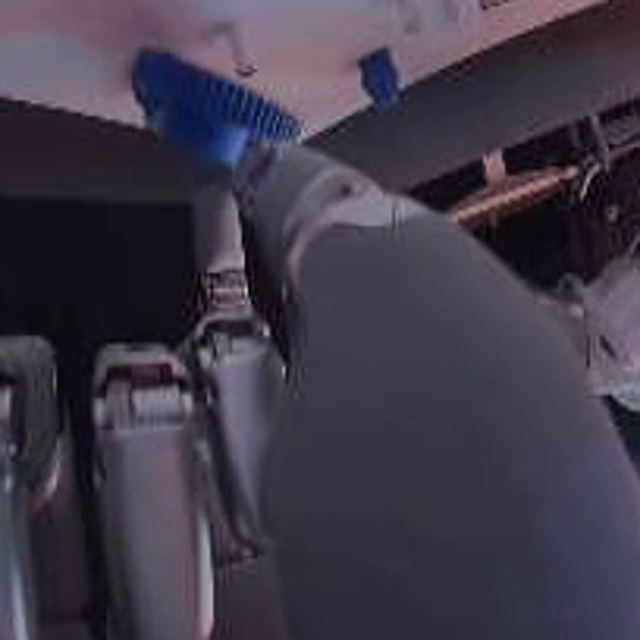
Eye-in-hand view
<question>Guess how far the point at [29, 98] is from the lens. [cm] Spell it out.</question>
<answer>Fourteen centimetres</answer>
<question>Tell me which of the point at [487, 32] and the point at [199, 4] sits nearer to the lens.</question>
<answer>The point at [199, 4]</answer>
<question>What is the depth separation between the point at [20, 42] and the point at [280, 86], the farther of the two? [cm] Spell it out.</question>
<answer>Eleven centimetres</answer>
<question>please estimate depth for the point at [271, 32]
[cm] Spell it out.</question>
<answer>Seventeen centimetres</answer>
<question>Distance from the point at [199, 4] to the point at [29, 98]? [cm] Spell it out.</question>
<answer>Eight centimetres</answer>
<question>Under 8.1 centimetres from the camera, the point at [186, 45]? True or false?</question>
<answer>False</answer>
